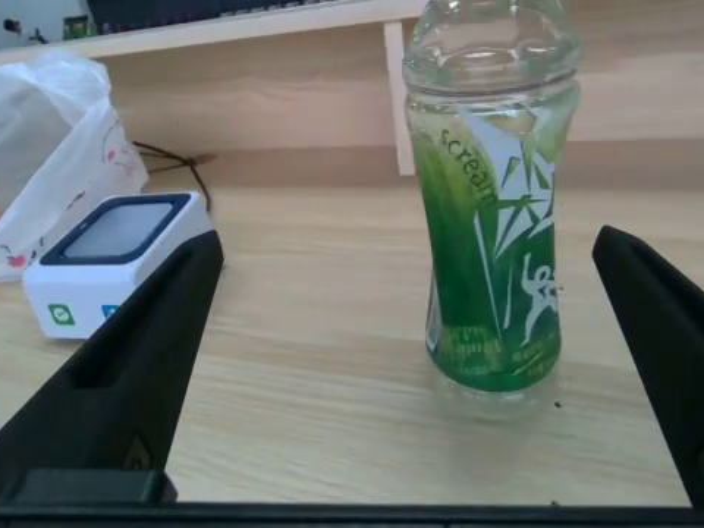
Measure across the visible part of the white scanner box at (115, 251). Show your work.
Actual span ≈ 13.9 cm
Endpoints: (38, 319), (185, 192)
Apparent span = sqrt((185 - 38)^2 + (319 - 192)^2) = 194 px
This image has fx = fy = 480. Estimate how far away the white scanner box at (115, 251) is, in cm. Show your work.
Depth = focal length * actual span / apparent span = 480 * 13.9 / 194 = 34.4 cm
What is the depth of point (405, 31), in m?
0.465
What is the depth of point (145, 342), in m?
0.085
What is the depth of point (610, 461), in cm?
22.0
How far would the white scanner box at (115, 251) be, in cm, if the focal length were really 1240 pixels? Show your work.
Depth = focal length * actual span / apparent span = 1240 * 13.9 / 194 = 88.8 cm
